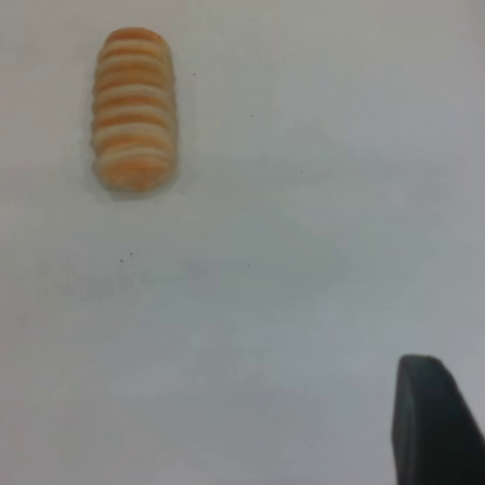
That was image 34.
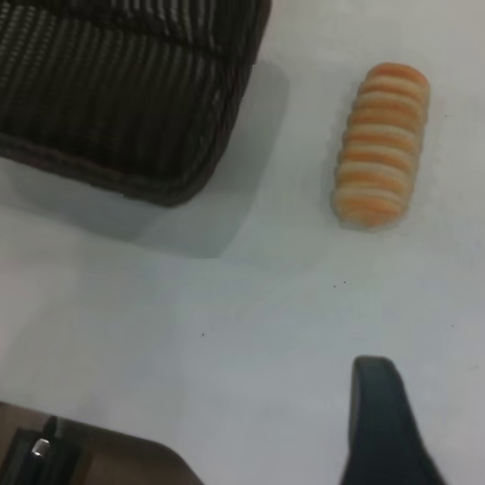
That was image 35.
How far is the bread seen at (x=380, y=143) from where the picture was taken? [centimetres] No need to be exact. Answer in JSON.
{"value_cm": 48}

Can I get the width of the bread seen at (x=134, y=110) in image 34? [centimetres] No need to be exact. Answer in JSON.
{"value_cm": 6}

